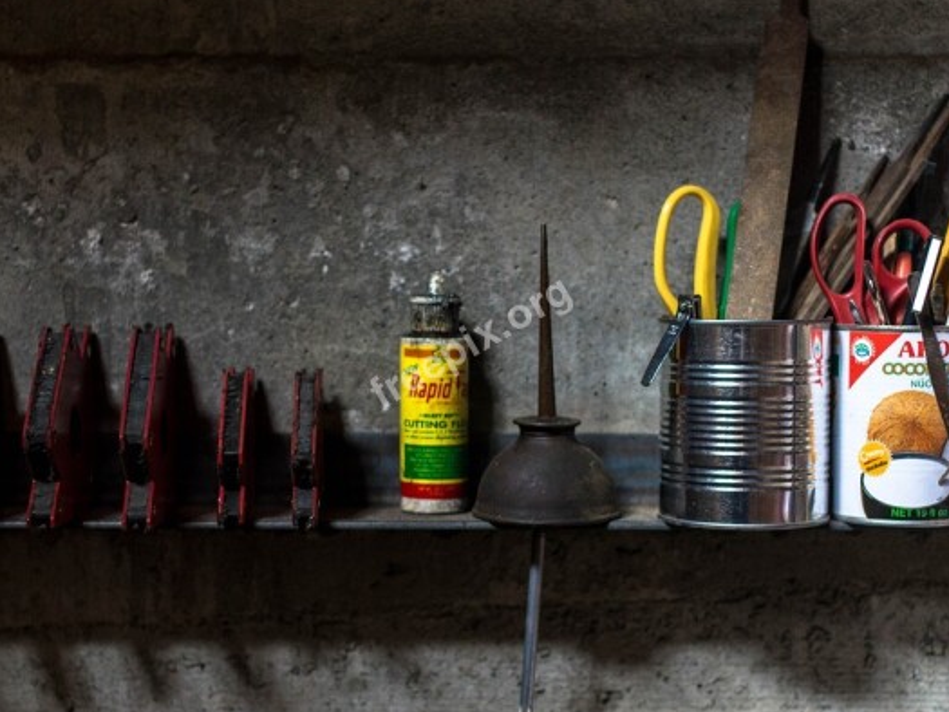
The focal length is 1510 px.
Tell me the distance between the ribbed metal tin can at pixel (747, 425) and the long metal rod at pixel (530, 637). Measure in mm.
175 millimeters
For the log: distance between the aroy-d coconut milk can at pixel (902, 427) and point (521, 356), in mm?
236 millimeters
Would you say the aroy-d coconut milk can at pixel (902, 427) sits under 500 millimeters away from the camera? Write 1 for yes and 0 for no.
0
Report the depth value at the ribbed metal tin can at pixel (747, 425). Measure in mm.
825 millimeters
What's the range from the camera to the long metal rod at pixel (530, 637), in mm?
867 millimeters
